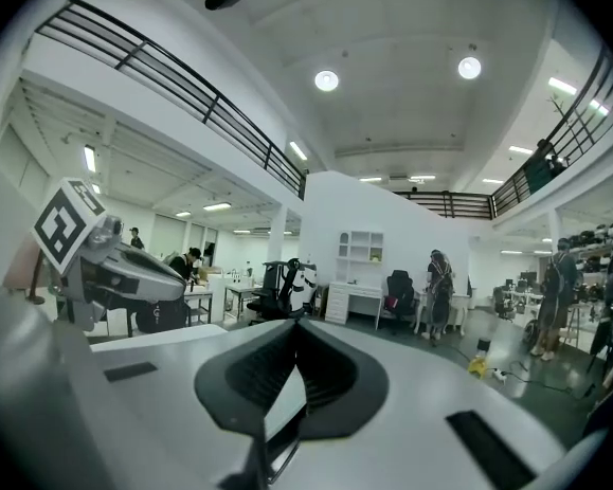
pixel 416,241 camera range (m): 3.0
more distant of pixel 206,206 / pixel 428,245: pixel 206,206
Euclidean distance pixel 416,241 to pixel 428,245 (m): 0.3
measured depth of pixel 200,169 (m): 2.6
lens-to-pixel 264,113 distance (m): 3.2
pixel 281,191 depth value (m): 3.4
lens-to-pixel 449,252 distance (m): 2.8
